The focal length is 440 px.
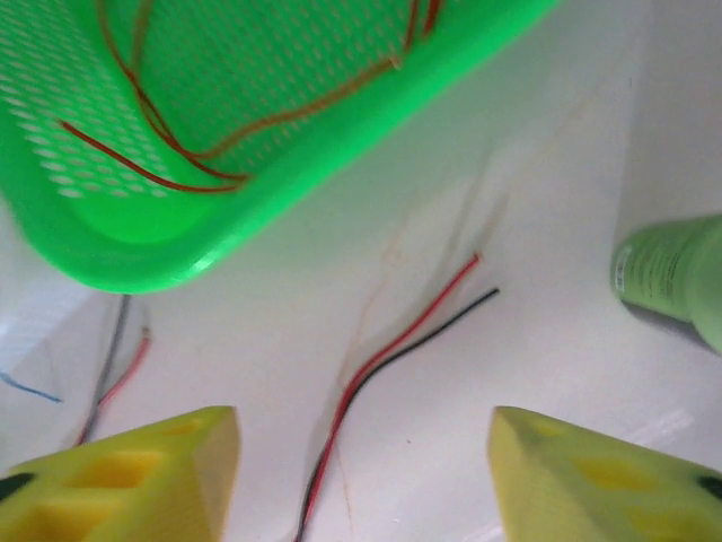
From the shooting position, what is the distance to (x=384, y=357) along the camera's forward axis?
0.243m

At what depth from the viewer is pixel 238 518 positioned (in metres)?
0.271

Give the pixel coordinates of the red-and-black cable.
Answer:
[389,352]

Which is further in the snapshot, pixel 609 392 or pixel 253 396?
pixel 253 396

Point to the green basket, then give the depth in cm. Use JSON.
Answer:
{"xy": [135, 254], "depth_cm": 16.9}

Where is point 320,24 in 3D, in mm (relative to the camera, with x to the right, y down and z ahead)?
(-21, -134, 240)

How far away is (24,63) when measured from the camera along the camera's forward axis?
0.706ft

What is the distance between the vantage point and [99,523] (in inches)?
2.29

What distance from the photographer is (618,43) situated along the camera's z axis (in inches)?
8.19

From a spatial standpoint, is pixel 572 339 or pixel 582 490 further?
pixel 572 339

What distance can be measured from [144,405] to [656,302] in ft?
0.938

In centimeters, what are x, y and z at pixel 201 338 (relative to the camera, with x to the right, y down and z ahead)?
(-9.6, 4.1, 27.1)

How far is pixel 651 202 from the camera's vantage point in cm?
20.7

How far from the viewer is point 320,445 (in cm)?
25.4

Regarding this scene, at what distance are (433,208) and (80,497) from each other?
0.200 m

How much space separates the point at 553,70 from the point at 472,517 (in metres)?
0.233

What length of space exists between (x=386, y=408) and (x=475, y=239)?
4.06 inches

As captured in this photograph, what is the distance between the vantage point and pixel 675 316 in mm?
152

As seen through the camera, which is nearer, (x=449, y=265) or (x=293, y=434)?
(x=449, y=265)
